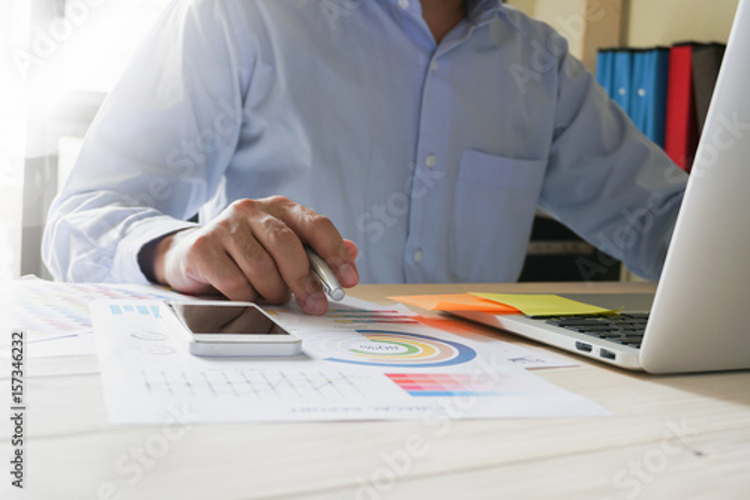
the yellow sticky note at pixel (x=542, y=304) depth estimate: 73.6 centimeters
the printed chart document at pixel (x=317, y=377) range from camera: 53.9 centimeters
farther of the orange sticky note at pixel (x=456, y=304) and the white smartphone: the orange sticky note
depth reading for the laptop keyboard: 66.3 centimeters
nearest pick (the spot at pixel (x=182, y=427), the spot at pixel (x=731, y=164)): the spot at pixel (x=182, y=427)
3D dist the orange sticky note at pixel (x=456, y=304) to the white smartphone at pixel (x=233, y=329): 17.6 centimeters
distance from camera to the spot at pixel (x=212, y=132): 106.0 centimeters
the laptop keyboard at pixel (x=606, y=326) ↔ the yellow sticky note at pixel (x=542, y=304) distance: 7.8 centimeters
